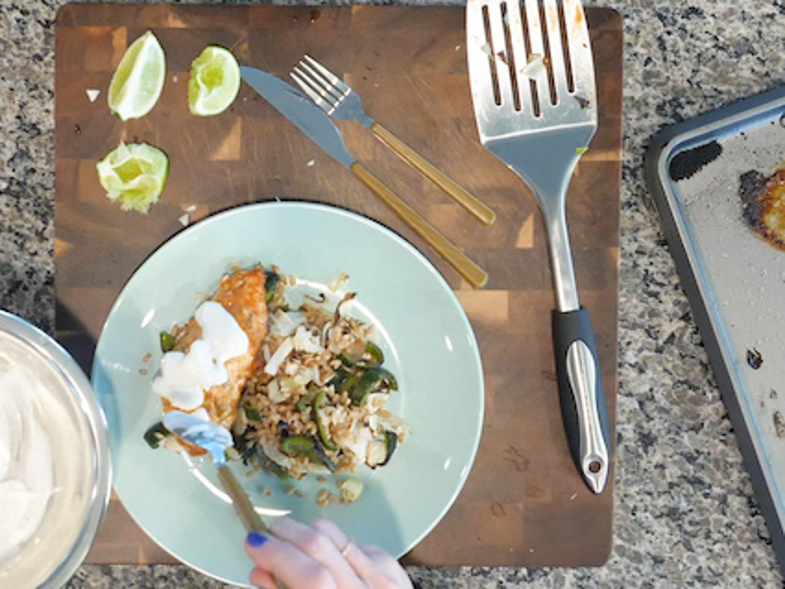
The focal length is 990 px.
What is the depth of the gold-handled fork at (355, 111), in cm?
97.6
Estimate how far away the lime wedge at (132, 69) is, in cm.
97.0
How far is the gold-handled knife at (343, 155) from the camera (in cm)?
97.7
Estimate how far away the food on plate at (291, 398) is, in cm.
95.8
